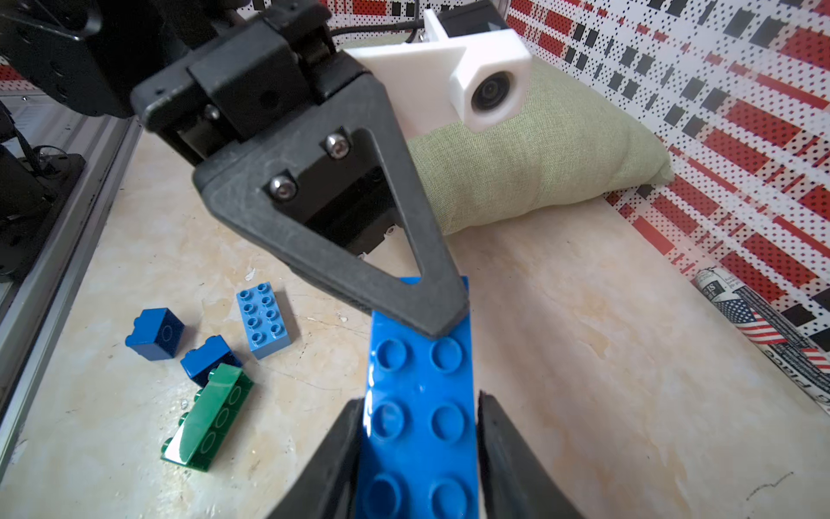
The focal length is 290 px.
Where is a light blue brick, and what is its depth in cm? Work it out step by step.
Position in the image: (266, 319)
Endpoints: (249, 288), (273, 352)
Size in the image = sqrt((273 - 249)**2 + (352 - 288)**2) = 68 px
Physical size ~ 6.8 cm
Depth = focal length * physical size / size in the image = 290 * 6.8 / 68 = 29.0 cm
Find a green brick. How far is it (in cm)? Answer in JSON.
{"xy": [209, 421], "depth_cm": 21.3}
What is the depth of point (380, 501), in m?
0.08
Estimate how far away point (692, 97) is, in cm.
39.3
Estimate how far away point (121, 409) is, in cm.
23.9
